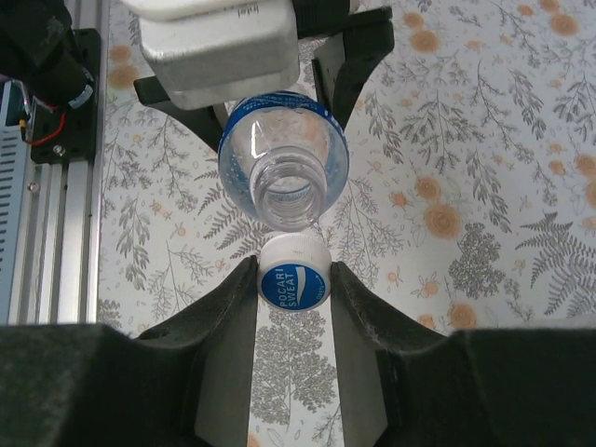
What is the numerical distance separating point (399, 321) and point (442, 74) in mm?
482

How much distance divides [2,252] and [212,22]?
43.3 centimetres

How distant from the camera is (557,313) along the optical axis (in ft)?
1.239

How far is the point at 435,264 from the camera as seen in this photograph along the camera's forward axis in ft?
1.294

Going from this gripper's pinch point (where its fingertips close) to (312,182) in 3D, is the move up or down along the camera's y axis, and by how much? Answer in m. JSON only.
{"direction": "up", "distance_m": 0.036}

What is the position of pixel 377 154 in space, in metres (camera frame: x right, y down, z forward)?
(0.093, -0.081, 0.439)

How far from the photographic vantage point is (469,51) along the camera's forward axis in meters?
0.495

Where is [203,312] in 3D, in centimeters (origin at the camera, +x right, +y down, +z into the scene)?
(-2.3, 2.1, 8.7)

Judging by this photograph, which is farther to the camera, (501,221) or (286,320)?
(501,221)

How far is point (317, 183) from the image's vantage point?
6.14 inches

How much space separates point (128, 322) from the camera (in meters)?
0.370

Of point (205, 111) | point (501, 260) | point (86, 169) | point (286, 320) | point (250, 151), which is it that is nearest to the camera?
point (250, 151)

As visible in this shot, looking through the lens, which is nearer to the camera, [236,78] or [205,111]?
[236,78]

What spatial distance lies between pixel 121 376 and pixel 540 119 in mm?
552

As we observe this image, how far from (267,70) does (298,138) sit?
2.12 inches

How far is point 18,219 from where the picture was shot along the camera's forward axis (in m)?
0.407

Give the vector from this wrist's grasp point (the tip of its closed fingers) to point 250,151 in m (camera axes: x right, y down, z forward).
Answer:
(-0.020, -0.050, 0.011)

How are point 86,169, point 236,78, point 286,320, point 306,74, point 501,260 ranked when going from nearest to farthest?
point 236,78, point 286,320, point 501,260, point 86,169, point 306,74

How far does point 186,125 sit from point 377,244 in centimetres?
26.4

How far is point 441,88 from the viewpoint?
1.551 ft

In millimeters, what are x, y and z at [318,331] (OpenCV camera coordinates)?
(4, 23, 79)

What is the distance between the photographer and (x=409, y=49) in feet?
1.623

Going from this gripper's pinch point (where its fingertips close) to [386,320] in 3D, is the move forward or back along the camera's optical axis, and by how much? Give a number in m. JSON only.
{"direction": "back", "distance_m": 0.064}

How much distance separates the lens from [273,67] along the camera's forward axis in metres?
0.105

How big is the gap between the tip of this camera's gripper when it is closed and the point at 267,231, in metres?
0.258

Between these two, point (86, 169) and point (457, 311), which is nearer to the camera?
point (457, 311)

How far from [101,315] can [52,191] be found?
6.35 inches
